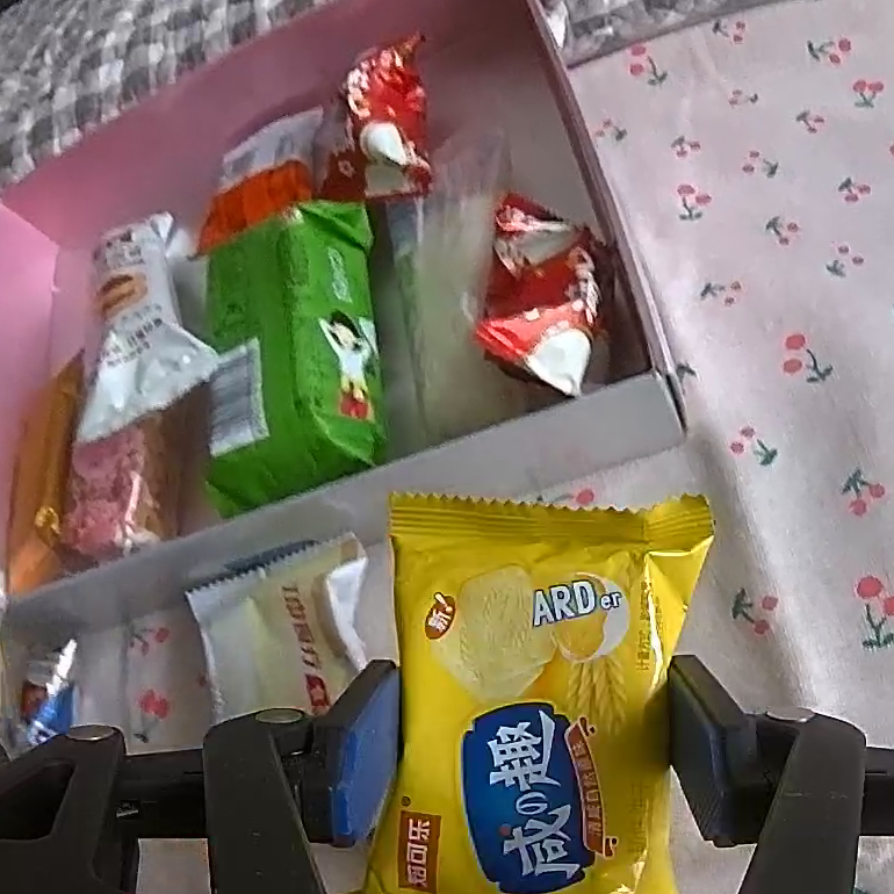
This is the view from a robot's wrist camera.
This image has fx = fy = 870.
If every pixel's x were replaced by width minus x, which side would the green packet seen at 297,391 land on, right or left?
Right
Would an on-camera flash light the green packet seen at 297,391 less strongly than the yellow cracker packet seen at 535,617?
Yes
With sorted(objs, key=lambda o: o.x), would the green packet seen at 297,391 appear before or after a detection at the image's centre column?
Before
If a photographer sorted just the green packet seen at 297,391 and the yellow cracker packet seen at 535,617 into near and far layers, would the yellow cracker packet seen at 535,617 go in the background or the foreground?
The foreground
